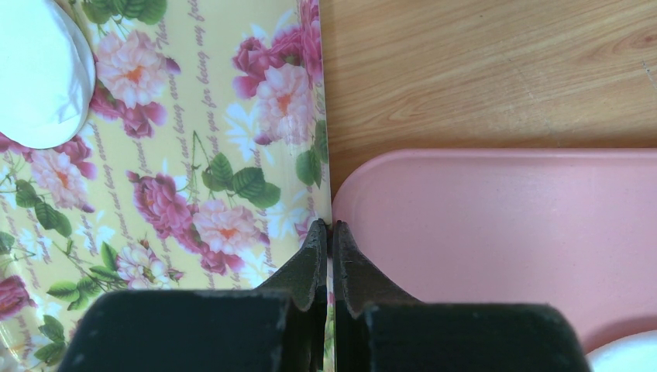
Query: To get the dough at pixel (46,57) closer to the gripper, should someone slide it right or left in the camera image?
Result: Right
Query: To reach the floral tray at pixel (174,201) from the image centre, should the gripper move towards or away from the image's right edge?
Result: Away from
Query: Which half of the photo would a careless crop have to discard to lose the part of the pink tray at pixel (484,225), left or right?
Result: Right
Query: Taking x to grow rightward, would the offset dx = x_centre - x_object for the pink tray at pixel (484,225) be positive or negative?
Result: Negative
